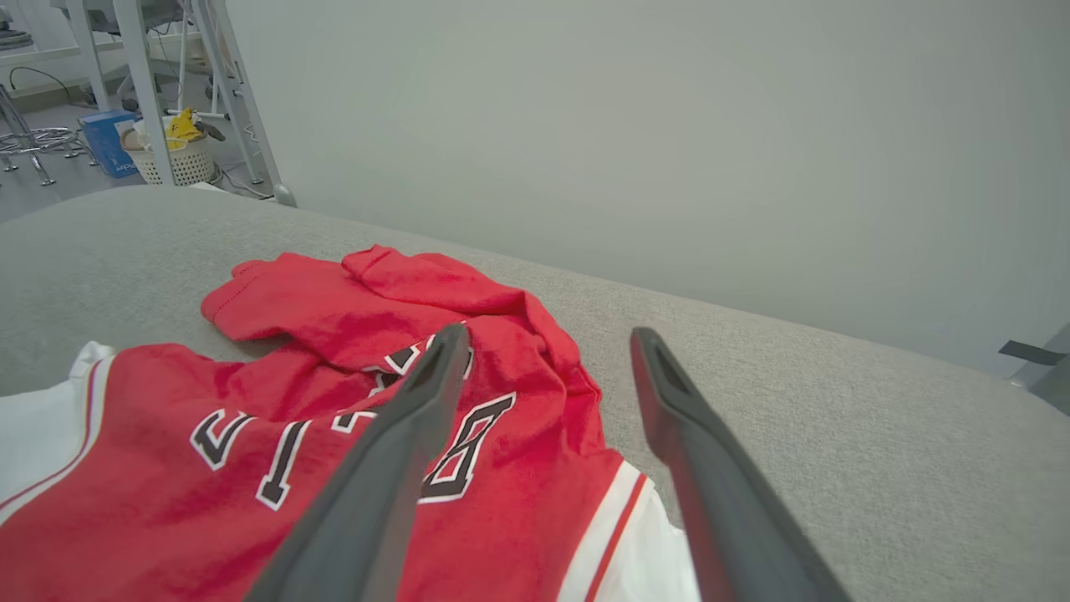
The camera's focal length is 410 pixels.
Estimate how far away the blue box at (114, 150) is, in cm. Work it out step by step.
True size ≈ 21.6 cm
Endpoints: (105, 112), (121, 177)
Size in pixels = √((121 - 105)² + (177 - 112)²) = 67 px
Distance = focal length · true size / size in pixels = 410 · 21.6 / 67 = 132.2 cm
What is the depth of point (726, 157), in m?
0.462
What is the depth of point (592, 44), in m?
0.449
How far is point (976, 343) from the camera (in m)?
0.468
